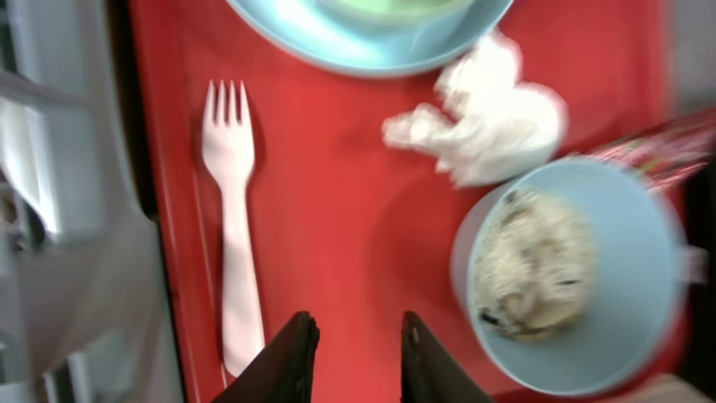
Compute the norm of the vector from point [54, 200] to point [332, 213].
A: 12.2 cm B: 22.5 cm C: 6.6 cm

A: 12.2 cm

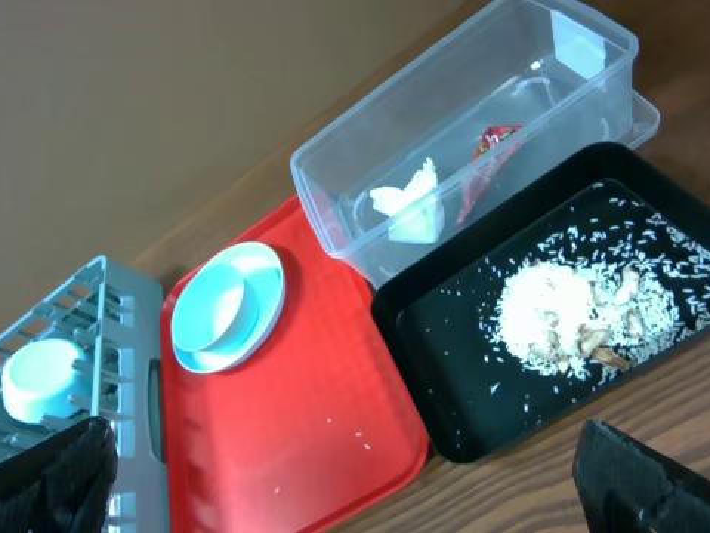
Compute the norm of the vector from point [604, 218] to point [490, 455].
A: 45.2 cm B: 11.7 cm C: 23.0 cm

C: 23.0 cm

